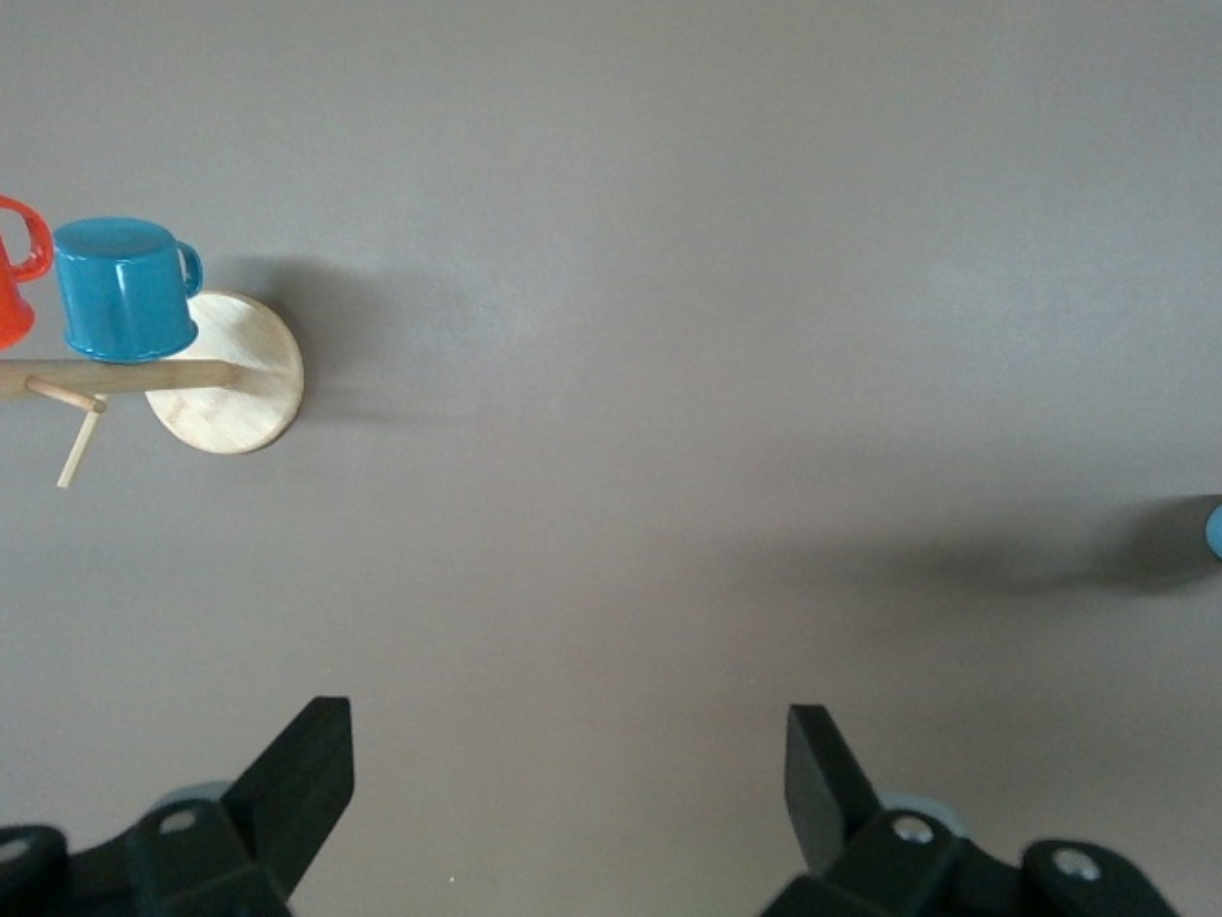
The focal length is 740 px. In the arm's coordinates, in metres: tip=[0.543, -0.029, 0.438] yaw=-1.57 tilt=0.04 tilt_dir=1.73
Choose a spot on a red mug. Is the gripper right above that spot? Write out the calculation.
Red mug: pixel (14, 310)
Where the gripper would land: (626, 491)
Gap right in the picture ≈ -0.287 m
Gap up in the picture ≈ 0.125 m
Picture right, in the arm's axes = (cos(yaw), sin(yaw)) = (cos(-1.57), sin(-1.57)) = (0.001, -1.000)
Picture up, in the arm's axes = (-sin(yaw), cos(yaw)) = (1.000, 0.001)
Move = gap right * picture right + gap up * picture up = -0.287 * (0.001, -1.000) + 0.125 * (1.000, 0.001) = (0.125, 0.287) m
Goal = tip + move = (0.543, -0.029) + (0.125, 0.287) = (0.668, 0.258) m
Length of the move = sqrt(0.125^2 + 0.287^2) = 0.313 m
Lined up (within 0.02 m)? 0.313 >= 0.02, so no
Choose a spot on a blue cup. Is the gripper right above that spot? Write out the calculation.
Blue cup: pixel (128, 277)
Where the gripper would land: (626, 491)
Gap right in the picture ≈ -0.292 m
Gap up in the picture ≈ 0.155 m
Picture right, in the arm's axes = (cos(yaw), sin(yaw)) = (cos(-1.57), sin(-1.57)) = (0.001, -1.000)
Picture up, in the arm's axes = (-sin(yaw), cos(yaw)) = (1.000, 0.001)
Move = gap right * picture right + gap up * picture up = -0.292 * (0.001, -1.000) + 0.155 * (1.000, 0.001) = (0.155, 0.292) m
Goal = tip + move = (0.543, -0.029) + (0.155, 0.292) = (0.698, 0.263) m
Length of the move = sqrt(0.155^2 + 0.292^2) = 0.331 m
Lined up (within 0.02 m)? 0.331 >= 0.02, so no
